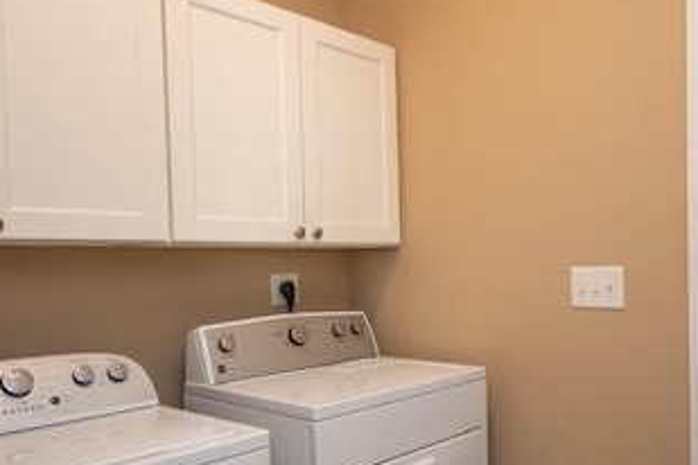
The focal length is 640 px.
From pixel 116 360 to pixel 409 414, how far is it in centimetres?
79

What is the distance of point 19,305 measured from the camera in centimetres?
187

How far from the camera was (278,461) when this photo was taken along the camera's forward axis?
1.64 m

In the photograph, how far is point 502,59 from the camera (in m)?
2.12

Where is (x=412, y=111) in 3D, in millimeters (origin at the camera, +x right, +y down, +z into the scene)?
(250, -436, 2398)

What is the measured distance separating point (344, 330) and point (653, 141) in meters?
1.23

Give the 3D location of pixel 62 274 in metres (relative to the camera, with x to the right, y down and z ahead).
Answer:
(-0.78, 0.13, 1.95)

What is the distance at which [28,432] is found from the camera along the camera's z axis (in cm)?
157

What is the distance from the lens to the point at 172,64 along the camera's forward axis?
1844mm

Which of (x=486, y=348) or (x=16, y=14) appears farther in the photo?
(x=486, y=348)

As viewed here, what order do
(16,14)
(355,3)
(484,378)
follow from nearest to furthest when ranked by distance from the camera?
(16,14) < (484,378) < (355,3)

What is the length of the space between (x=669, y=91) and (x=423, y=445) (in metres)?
1.21

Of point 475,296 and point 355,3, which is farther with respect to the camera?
point 355,3

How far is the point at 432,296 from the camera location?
230cm

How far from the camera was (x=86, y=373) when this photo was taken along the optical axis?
1722 millimetres

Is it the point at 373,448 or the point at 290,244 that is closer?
the point at 373,448

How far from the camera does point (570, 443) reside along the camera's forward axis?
74.1 inches

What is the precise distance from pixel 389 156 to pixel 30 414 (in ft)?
4.51

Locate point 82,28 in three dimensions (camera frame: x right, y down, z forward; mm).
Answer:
(-611, -475, 1700)

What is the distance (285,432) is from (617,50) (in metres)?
1.41

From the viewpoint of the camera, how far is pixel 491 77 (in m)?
2.15

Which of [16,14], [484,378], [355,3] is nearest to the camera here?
[16,14]

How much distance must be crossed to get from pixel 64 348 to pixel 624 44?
1800 mm
